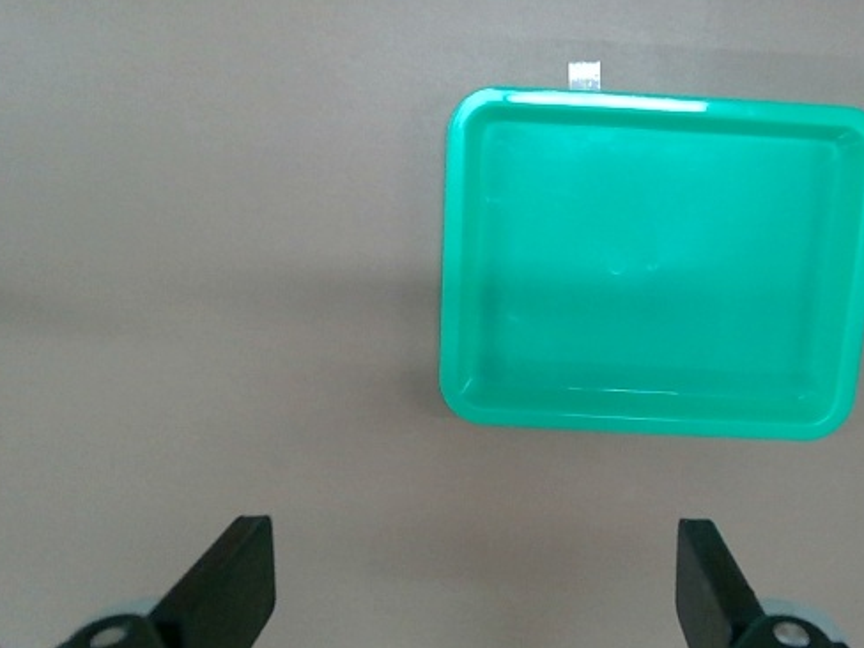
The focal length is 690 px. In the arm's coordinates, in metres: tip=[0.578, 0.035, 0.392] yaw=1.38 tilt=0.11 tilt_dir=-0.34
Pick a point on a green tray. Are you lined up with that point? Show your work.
Green tray: at (659, 257)
Going straight down, the gripper lands at: (516, 252)
Error right in the picture: about 0.117 m
Error up in the picture: about -0.006 m
Picture right, in the arm's axes = (cos(yaw), sin(yaw)) = (cos(1.38), sin(1.38)) = (0.190, 0.982)
Picture up, in the arm's axes = (-sin(yaw), cos(yaw)) = (-0.982, 0.190)
Move = error right * picture right + error up * picture up = 0.117 * (0.190, 0.982) + (-0.006) * (-0.982, 0.190) = (0.028, 0.114) m
Target = tip + move = (0.578, 0.035) + (0.028, 0.114) = (0.606, 0.149) m
Length of the move = sqrt(0.028^2 + 0.114^2) = 0.117 m
Lined up (within 0.02 m)? 0.117 >= 0.02, so no
